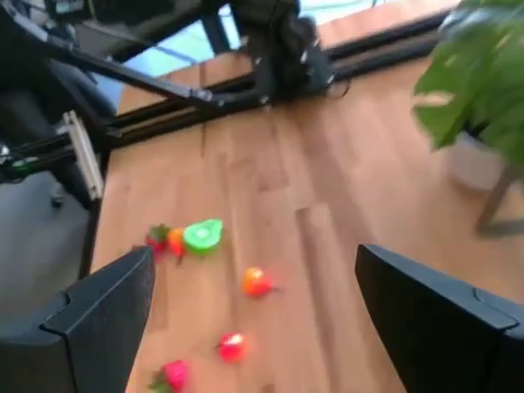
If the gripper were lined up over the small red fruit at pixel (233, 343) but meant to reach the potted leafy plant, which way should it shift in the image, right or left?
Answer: right
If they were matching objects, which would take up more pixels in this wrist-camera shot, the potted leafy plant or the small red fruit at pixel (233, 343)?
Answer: the potted leafy plant
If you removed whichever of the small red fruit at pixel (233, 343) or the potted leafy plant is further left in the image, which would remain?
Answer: the potted leafy plant
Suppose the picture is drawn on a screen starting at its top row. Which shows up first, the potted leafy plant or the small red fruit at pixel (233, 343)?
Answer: the potted leafy plant
